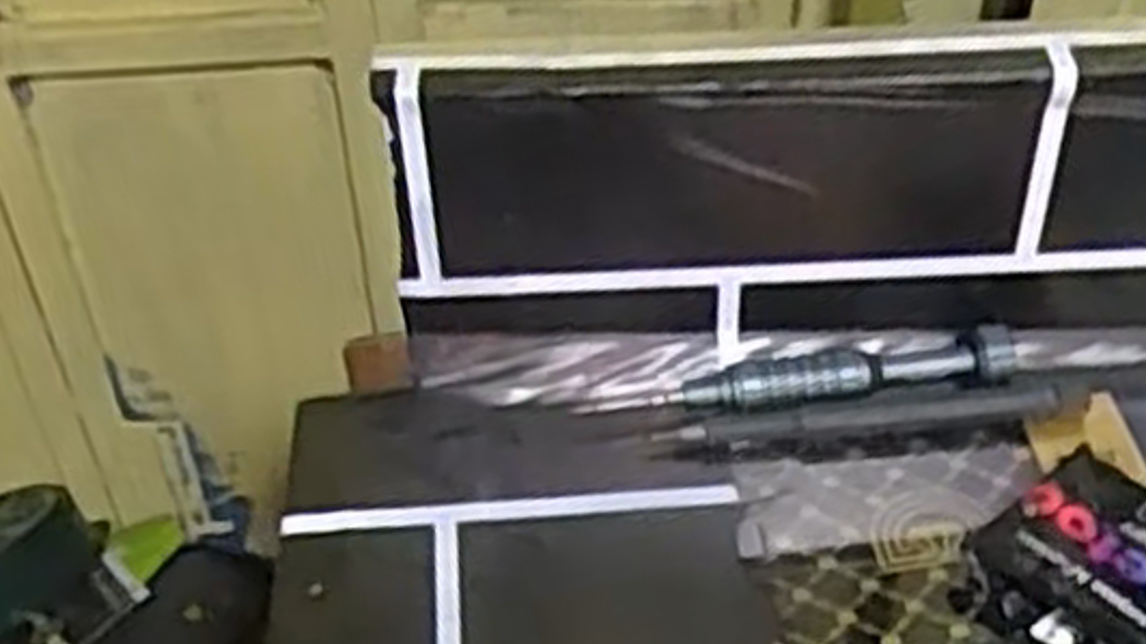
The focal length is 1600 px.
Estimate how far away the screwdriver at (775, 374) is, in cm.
41.3
